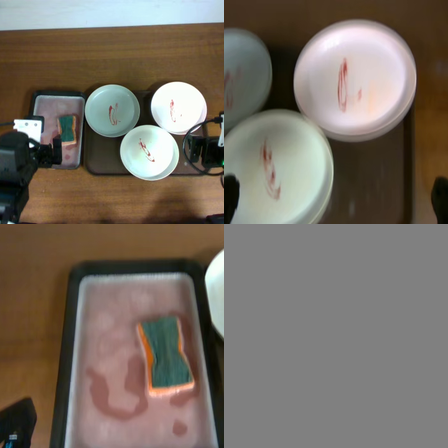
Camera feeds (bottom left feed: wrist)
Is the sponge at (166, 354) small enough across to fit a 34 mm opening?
no
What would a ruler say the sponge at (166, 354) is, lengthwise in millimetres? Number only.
97
